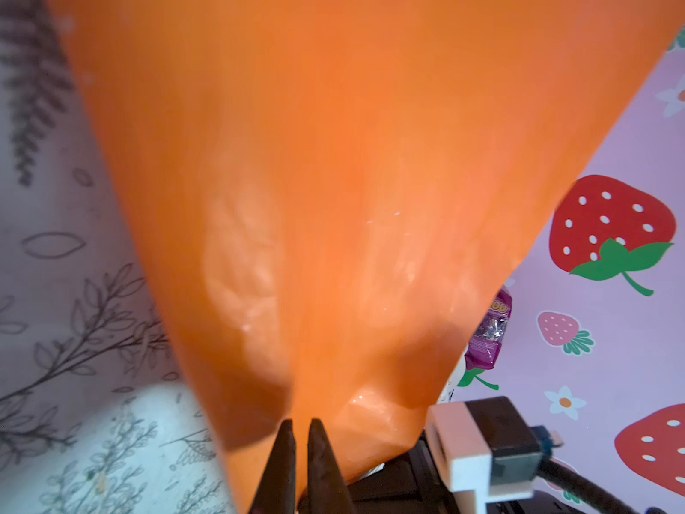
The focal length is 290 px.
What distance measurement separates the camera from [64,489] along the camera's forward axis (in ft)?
0.216

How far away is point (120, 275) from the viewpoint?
6.7 cm

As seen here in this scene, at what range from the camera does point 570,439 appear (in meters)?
0.649

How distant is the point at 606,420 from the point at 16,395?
852 millimetres

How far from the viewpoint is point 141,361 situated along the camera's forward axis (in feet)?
0.251

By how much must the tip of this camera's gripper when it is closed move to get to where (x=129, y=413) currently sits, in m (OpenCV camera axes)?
(-0.051, -0.010, -0.014)

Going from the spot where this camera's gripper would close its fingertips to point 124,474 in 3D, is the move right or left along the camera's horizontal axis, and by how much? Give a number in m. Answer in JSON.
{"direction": "left", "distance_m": 0.055}

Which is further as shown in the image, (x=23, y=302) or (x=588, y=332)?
(x=588, y=332)

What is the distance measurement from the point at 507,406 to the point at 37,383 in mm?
201

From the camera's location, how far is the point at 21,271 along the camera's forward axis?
51 millimetres

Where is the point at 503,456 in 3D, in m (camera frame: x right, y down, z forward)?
(0.077, 0.091, 0.147)

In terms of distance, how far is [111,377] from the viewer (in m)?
0.070

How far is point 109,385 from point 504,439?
17.5 cm

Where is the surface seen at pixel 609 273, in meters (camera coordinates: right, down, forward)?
(0.494, 0.030, 0.613)

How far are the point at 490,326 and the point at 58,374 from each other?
25.65 inches

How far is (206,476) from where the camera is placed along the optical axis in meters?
0.109

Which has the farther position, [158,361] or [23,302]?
[158,361]

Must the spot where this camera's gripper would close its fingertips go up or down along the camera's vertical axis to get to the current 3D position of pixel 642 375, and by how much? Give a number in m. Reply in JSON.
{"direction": "down", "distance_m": 0.147}

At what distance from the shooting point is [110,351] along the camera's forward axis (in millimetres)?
69

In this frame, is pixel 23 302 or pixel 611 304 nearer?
pixel 23 302

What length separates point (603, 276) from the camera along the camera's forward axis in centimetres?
61.6

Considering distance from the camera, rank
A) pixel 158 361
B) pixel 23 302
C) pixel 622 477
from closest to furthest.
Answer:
pixel 23 302 → pixel 158 361 → pixel 622 477

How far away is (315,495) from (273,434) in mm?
68

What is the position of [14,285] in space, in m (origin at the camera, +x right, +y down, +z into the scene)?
(-0.069, 0.005, 0.051)

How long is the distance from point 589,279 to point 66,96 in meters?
0.784

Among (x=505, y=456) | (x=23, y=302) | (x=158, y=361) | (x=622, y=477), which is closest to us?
(x=23, y=302)

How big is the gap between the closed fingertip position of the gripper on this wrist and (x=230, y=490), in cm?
7.0
